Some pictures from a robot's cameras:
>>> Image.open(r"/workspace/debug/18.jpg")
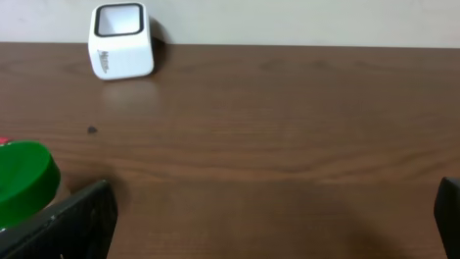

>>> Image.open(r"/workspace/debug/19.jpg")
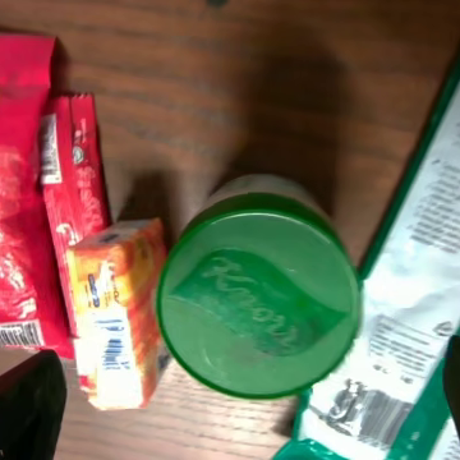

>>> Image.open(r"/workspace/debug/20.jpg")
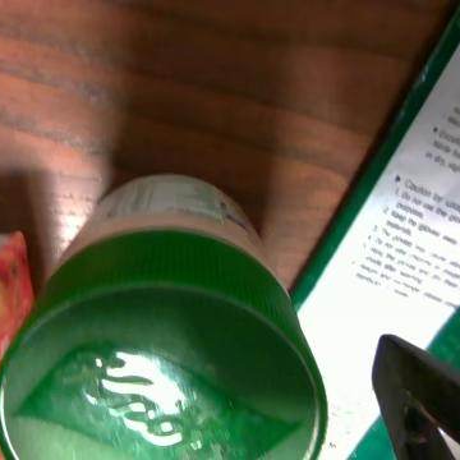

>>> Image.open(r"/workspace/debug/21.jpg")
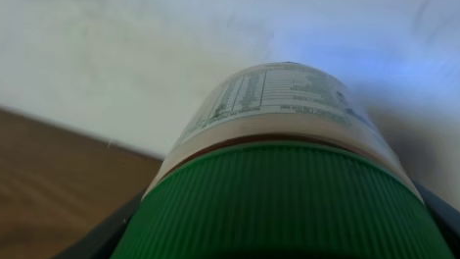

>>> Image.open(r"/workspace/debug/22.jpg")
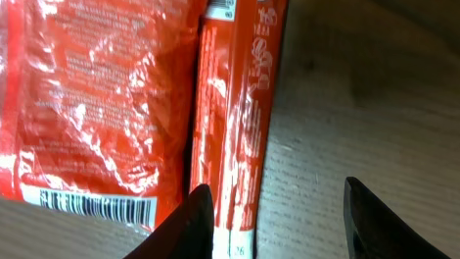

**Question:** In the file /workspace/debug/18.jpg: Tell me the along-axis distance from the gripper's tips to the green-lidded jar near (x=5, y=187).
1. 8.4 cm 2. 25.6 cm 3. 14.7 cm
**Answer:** 1. 8.4 cm

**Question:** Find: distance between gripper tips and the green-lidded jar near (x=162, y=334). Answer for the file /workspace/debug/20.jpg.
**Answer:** 2.6 cm

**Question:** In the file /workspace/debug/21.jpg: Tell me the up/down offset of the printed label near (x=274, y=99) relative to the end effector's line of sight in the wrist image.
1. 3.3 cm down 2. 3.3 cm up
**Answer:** 2. 3.3 cm up

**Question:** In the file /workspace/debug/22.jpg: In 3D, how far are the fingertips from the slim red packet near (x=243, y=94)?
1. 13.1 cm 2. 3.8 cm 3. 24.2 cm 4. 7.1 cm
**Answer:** 2. 3.8 cm

